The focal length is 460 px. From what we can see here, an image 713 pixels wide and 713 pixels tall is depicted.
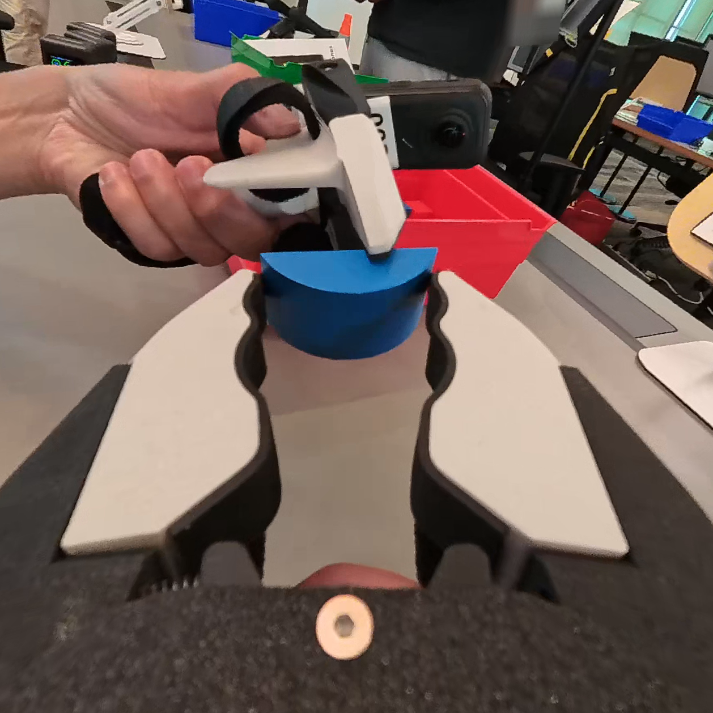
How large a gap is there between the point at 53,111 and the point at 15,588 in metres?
0.24

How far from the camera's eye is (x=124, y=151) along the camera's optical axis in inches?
8.34

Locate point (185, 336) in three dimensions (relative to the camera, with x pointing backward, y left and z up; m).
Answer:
(-0.098, 0.037, 0.005)

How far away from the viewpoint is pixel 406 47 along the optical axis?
1.04 metres

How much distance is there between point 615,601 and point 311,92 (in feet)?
0.59

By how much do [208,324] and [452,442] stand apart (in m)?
0.06

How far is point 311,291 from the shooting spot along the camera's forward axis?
119 millimetres

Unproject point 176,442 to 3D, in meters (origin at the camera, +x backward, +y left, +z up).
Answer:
(-0.076, 0.030, -0.013)

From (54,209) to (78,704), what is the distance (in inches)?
18.45

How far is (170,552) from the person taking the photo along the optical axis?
2.53 inches

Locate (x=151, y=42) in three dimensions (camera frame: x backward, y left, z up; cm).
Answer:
(-102.6, 50.1, 77.2)

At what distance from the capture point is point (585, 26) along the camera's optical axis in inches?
35.25

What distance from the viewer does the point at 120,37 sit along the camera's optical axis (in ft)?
3.16

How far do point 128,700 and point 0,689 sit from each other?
1.6cm

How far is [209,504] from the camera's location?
0.221ft

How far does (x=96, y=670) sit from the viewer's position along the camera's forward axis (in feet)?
0.16

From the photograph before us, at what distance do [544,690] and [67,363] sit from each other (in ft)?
1.04

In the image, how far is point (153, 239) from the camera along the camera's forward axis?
0.670 feet
